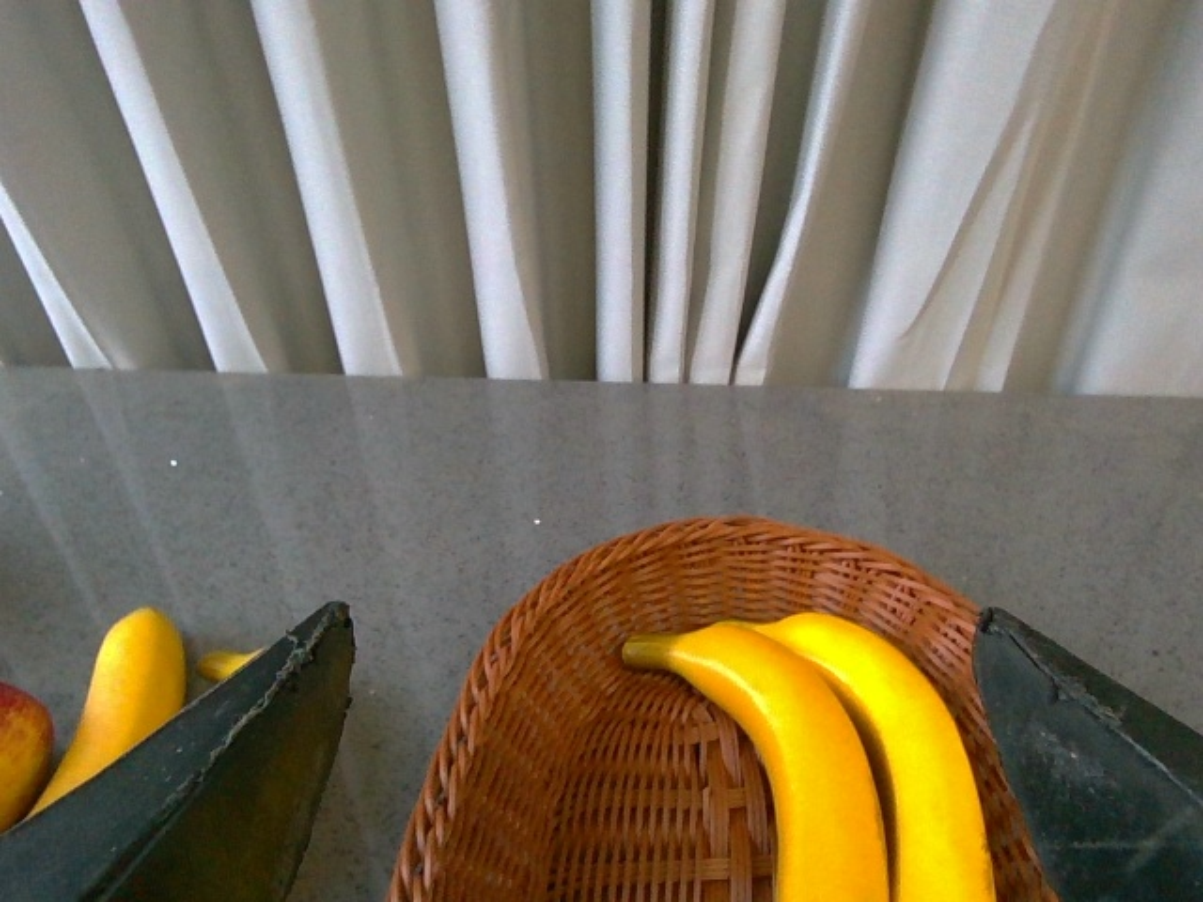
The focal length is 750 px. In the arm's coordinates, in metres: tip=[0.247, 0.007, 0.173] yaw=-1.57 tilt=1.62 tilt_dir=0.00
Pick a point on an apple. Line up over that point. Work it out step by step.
Apple: at (31, 722)
Where the gripper would land: below the image
Error right in the image: about -0.254 m
Error up in the image: about 0.148 m
Image right, in the arm's axes = (cos(yaw), sin(yaw)) = (cos(-1.57), sin(-1.57)) = (0.001, -1.000)
Image up, in the arm's axes = (-sin(yaw), cos(yaw)) = (1.000, 0.001)
Move = error right * image right + error up * image up = -0.254 * (0.001, -1.000) + 0.148 * (1.000, 0.001) = (0.148, 0.254) m
New position = tip + move = (0.247, 0.007) + (0.148, 0.254) = (0.395, 0.261) m
Length of the move = sqrt(0.148^2 + 0.254^2) = 0.294 m
Already lined up (within 0.02 m)? 0.294 >= 0.02, so no
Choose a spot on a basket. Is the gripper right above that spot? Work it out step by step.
Basket: at (587, 778)
Where the gripper would land: below the image
Error right in the image: about -0.021 m
Error up in the image: about 0.149 m
Image right, in the arm's axes = (cos(yaw), sin(yaw)) = (cos(-1.57), sin(-1.57)) = (0.001, -1.000)
Image up, in the arm's axes = (-sin(yaw), cos(yaw)) = (1.000, 0.001)
Move = error right * image right + error up * image up = -0.021 * (0.001, -1.000) + 0.149 * (1.000, 0.001) = (0.149, 0.021) m
New position = tip + move = (0.247, 0.007) + (0.149, 0.021) = (0.396, 0.028) m
Length of the move = sqrt(0.149^2 + 0.021^2) = 0.150 m
Lined up (within 0.02 m)? 0.150 >= 0.02, so no
